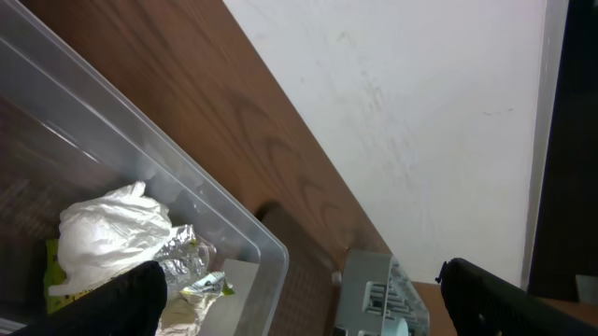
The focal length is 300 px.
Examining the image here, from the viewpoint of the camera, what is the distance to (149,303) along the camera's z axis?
0.291 feet

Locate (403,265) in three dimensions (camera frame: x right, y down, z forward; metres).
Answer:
(0.360, 0.344, 1.072)

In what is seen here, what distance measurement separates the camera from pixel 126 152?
237 mm

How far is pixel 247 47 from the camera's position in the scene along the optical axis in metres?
0.440

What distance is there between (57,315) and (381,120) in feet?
1.643

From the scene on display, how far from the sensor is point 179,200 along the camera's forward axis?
28.5 cm

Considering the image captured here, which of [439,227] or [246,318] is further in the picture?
[439,227]

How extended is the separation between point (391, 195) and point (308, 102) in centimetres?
32.1

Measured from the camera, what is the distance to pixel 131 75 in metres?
0.293

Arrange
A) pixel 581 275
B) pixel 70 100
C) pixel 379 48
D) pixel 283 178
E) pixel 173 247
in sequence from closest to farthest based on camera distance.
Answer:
pixel 70 100 → pixel 173 247 → pixel 379 48 → pixel 283 178 → pixel 581 275

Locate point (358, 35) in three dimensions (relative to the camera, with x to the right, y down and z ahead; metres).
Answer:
(0.075, -0.175, 0.399)

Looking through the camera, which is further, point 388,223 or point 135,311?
point 388,223

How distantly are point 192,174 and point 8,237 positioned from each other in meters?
0.128

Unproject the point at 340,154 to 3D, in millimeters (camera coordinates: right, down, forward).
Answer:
(80, -29, 624)

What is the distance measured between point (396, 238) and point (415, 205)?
0.706 feet

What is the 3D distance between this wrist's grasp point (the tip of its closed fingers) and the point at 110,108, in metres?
0.174

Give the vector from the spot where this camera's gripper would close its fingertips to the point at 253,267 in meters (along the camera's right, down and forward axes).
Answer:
(-0.051, 0.075, 0.237)

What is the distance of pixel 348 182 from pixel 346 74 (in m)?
0.307

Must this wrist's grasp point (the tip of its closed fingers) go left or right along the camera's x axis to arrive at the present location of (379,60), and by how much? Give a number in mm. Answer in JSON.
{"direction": "right", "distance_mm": 110}

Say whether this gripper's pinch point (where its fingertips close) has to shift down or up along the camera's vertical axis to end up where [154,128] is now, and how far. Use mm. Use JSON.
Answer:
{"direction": "up", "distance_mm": 61}

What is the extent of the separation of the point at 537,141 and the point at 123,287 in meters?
0.583

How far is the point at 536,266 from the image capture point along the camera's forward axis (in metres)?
0.903

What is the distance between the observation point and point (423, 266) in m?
1.030

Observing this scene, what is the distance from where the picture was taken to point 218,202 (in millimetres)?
267

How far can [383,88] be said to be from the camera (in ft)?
1.502

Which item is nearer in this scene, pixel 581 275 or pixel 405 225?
pixel 405 225

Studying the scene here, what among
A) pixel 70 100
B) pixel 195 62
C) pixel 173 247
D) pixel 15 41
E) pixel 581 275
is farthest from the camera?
pixel 581 275
